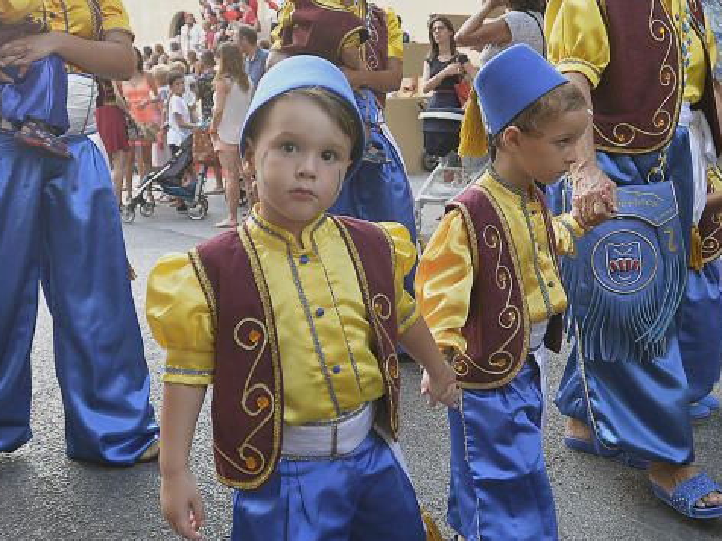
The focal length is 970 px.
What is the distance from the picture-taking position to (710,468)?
3390 millimetres

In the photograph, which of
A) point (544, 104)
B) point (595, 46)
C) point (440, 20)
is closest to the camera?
point (544, 104)

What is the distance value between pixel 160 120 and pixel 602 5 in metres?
12.6

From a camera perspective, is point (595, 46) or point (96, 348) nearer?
point (595, 46)

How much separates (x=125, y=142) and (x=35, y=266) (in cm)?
874

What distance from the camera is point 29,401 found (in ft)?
12.3

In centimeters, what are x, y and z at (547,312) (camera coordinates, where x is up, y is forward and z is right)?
(-11, 249, 48)

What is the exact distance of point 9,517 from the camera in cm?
323

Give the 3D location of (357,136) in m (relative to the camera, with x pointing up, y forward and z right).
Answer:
(0.27, 1.98, -0.01)

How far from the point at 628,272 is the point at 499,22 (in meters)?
3.56

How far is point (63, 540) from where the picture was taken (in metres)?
3.03

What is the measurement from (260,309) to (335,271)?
7.1 inches

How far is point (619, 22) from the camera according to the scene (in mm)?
2962

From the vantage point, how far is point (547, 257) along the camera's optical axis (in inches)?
99.9

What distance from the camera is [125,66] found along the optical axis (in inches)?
150

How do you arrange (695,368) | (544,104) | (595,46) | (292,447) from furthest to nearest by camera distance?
(695,368), (595,46), (544,104), (292,447)

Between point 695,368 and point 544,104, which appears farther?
point 695,368

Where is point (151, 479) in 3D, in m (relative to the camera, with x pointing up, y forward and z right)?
(-0.75, 3.49, -0.75)

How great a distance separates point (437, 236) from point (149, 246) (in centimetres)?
724

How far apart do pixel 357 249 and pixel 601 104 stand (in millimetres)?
1357

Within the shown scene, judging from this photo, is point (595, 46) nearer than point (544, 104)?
No

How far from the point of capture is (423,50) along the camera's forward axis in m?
16.6

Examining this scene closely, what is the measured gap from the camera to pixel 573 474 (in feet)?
11.2
